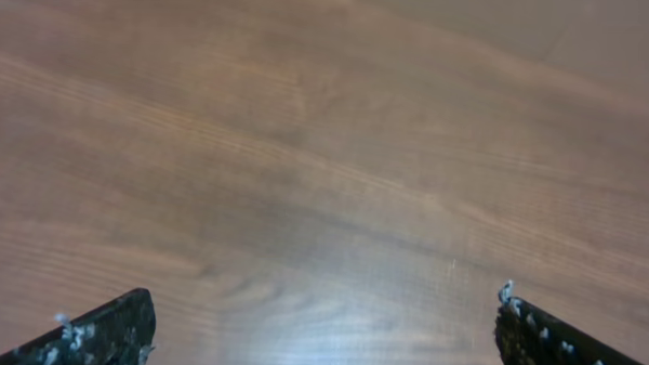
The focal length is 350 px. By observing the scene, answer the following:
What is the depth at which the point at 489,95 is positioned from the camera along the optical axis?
55.1 cm

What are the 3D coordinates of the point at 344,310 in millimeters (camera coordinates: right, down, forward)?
(19, 120, 329)

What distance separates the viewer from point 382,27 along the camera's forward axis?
59.2 cm

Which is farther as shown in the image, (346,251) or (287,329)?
(346,251)

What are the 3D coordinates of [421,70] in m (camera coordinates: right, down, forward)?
(0.152, -0.175, 0.550)

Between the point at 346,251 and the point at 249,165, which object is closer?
the point at 346,251

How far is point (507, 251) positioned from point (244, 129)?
1.112 feet

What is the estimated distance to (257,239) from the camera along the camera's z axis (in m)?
0.349

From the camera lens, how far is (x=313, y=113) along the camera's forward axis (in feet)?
1.491

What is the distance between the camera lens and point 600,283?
0.404 meters

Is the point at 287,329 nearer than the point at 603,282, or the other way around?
the point at 287,329

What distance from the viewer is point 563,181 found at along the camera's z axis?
48.2 cm

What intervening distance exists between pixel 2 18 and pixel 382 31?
51.3cm

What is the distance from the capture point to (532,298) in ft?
1.231

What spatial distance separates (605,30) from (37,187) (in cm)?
82.7

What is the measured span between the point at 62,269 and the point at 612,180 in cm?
68.5

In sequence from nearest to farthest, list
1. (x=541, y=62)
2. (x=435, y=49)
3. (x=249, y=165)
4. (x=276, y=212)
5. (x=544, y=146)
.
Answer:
(x=276, y=212), (x=249, y=165), (x=544, y=146), (x=435, y=49), (x=541, y=62)

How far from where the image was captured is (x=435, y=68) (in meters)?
0.561

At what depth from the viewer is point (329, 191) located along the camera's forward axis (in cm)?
39.6

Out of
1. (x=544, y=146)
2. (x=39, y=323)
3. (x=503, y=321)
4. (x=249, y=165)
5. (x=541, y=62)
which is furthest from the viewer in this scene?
(x=541, y=62)

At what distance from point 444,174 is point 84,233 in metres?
0.393

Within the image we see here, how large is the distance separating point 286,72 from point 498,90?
0.344 meters

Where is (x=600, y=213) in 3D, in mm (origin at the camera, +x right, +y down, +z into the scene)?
(374, 42, 464)
